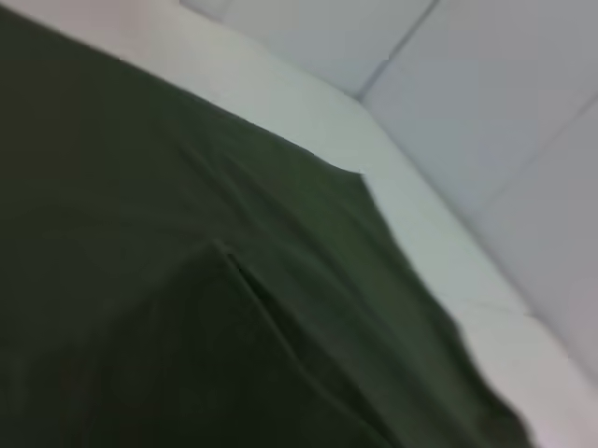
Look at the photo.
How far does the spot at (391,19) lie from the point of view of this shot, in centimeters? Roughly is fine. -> approximately 109 centimeters
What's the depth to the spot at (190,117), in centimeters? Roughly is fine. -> approximately 58 centimeters
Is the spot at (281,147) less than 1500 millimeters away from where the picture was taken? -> yes
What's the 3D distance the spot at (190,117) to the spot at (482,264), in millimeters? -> approximately 539 millimeters
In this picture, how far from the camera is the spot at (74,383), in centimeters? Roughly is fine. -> approximately 26 centimeters
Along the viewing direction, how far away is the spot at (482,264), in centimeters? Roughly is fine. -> approximately 90 centimeters
